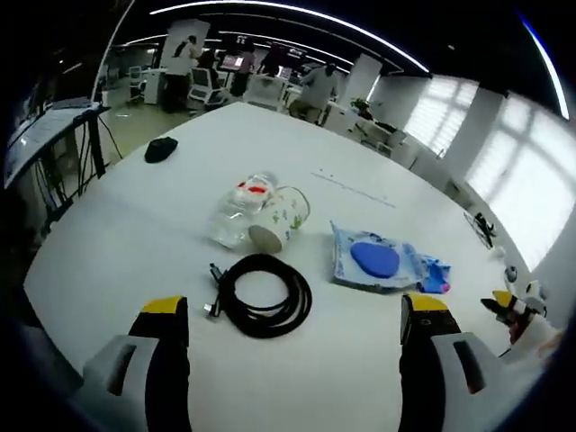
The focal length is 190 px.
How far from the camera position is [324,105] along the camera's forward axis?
2.476 metres

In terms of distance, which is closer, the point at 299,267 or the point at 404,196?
the point at 299,267

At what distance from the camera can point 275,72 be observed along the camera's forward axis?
208.6 centimetres

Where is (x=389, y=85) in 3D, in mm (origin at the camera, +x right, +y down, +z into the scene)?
(3159, -4336, 4672)

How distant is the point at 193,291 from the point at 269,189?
0.607 feet

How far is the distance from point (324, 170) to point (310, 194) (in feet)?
0.513

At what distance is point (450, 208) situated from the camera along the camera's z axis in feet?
2.937

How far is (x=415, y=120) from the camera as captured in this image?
3.381 m

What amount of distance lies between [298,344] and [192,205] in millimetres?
260

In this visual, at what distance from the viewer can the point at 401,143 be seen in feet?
8.688

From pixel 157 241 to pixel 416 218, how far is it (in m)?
0.693

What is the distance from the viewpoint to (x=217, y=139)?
0.482m

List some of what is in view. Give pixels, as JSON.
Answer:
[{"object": "black cable coil", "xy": [262, 294]}]

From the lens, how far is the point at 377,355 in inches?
7.62

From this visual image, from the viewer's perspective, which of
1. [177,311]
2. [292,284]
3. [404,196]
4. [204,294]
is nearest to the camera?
[177,311]

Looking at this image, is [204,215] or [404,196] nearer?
[204,215]

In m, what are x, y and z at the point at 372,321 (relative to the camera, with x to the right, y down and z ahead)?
(0.115, 0.158, 0.234)

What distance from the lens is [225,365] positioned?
0.142 m
